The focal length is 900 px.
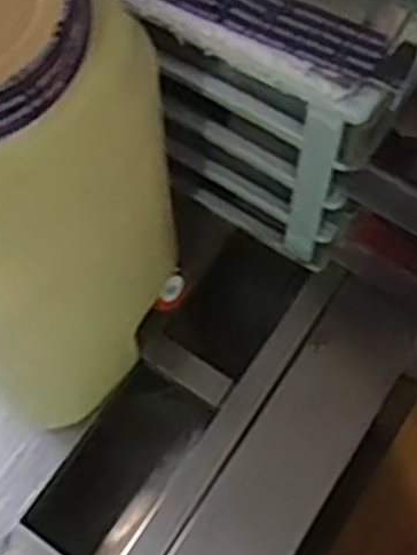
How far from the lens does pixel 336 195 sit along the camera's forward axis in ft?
2.104

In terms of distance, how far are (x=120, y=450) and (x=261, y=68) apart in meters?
0.354

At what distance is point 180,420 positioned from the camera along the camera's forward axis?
2.417ft

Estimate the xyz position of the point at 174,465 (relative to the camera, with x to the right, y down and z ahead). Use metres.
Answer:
(-0.025, 0.143, 0.729)

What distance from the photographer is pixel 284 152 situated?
0.635 metres

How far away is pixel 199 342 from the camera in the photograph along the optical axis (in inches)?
31.20

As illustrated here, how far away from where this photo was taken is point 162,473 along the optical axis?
0.734m

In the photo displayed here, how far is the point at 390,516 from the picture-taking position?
47.89 inches

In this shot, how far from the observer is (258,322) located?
2.569ft

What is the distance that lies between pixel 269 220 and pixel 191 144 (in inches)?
3.63

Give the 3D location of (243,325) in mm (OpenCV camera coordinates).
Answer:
(31, 40, 785)

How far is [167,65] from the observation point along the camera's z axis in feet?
1.977

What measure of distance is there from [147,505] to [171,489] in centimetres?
2.6

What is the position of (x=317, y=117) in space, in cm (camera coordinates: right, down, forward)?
(6.9, -10.1, 55.8)

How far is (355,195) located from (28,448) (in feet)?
1.011

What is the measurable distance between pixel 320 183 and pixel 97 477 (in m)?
0.313

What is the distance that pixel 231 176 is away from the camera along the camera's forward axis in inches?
27.75
